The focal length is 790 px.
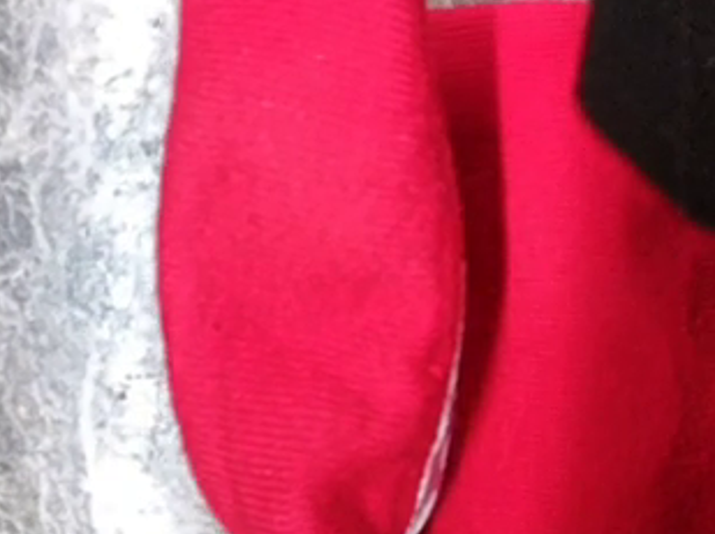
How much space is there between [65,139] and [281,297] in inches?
1.64

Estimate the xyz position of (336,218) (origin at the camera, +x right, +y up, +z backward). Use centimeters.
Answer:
(-0.2, 0.4, -6.7)

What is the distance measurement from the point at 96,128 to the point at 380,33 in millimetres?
43

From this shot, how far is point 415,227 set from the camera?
0.07 m

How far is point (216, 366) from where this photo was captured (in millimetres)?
70

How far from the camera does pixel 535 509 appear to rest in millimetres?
83

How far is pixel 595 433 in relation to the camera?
8.3 cm

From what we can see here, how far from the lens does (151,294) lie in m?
0.09

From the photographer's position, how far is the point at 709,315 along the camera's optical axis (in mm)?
83

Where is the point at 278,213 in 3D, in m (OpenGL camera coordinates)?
(-0.007, 0.005, -0.068)

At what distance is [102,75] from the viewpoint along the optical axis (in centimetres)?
9.1

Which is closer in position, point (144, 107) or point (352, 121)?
point (352, 121)

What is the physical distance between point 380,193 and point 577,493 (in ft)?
0.14

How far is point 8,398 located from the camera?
3.74 inches

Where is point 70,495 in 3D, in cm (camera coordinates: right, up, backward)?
(-3.7, -3.0, -9.6)

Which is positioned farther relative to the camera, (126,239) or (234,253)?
(126,239)

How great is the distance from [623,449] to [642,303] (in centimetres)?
1.6

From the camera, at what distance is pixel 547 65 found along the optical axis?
7.9cm

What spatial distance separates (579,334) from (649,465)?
0.02 meters

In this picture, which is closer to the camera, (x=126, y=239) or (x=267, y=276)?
(x=267, y=276)

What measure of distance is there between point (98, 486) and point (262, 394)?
0.04 m
